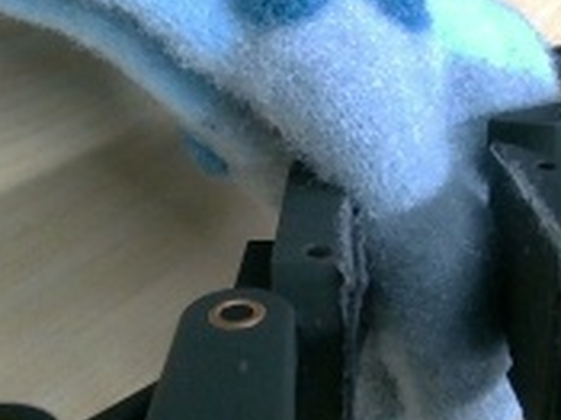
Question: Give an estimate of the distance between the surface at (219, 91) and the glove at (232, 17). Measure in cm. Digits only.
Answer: 1.0

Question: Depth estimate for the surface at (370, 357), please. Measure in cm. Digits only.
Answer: 9.1

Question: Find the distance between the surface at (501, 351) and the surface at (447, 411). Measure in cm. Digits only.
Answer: 1.1

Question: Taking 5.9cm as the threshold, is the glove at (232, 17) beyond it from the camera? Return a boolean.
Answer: true

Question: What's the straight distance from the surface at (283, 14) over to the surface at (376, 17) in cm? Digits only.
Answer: 1.4

